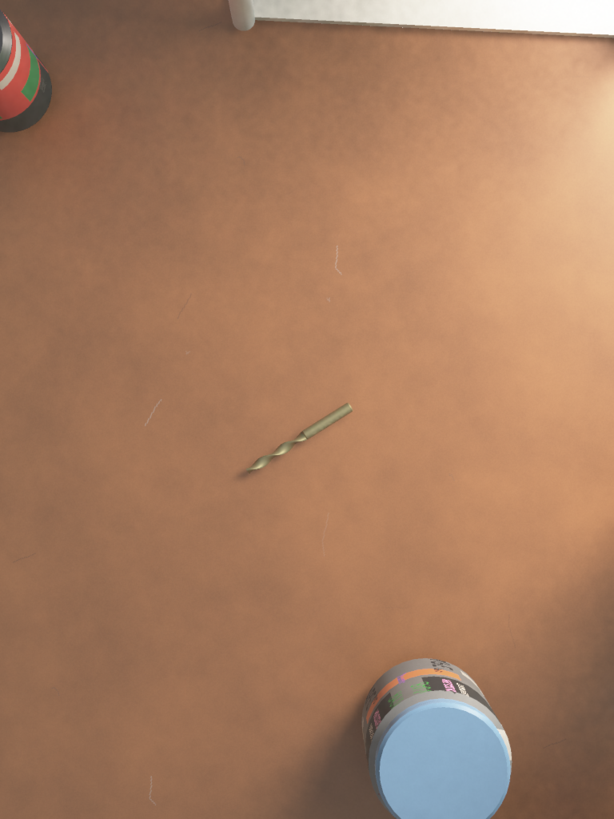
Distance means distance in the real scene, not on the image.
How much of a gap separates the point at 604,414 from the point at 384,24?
0.916 ft

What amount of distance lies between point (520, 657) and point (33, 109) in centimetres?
45.2

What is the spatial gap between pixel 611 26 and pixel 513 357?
214 millimetres

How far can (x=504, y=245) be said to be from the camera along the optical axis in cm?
93.3

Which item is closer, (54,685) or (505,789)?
(505,789)

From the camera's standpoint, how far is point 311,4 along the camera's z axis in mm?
925

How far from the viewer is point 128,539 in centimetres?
93.4

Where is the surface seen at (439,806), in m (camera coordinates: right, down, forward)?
(0.072, 0.214, 0.805)

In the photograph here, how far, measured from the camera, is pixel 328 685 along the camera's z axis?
93.4cm

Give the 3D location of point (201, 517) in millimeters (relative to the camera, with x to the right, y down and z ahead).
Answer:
(-66, 68, 934)

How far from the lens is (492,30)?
3.051ft

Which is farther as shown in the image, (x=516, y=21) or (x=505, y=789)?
(x=516, y=21)

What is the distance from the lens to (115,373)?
3.062 ft

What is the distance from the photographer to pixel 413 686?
847mm

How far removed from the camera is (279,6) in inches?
36.42

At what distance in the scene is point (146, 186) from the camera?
3.060 feet

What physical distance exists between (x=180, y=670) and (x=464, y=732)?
0.688 feet

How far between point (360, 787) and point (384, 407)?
239 millimetres

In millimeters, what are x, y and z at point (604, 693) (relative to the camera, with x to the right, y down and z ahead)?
(187, 178, 934)

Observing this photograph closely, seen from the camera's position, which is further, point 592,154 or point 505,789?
point 592,154

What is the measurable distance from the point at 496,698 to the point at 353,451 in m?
0.179
